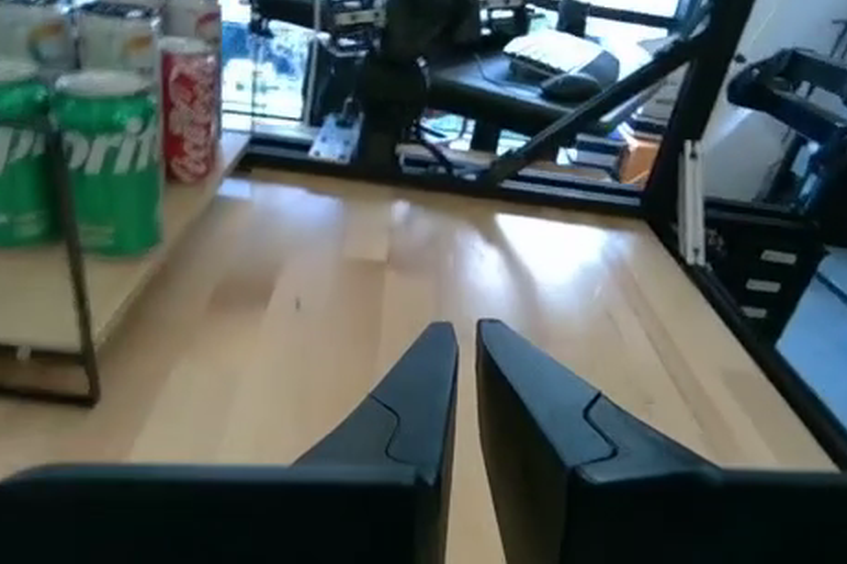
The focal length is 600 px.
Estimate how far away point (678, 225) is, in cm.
70.9
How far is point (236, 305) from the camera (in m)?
0.478
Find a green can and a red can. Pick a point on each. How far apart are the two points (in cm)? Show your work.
Green can: pixel (101, 103), depth ≈ 37.6 cm
Red can: pixel (188, 59), depth ≈ 50.6 cm
Difference in the image plane ≈ 6.8 cm
Depth difference = 50.6 - 37.6 = 13.0 cm
Total distance = √(difference in the image plane² + depth difference²) = √(6.8² + 13.0²) = 14.7 cm
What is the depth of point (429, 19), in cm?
50.6
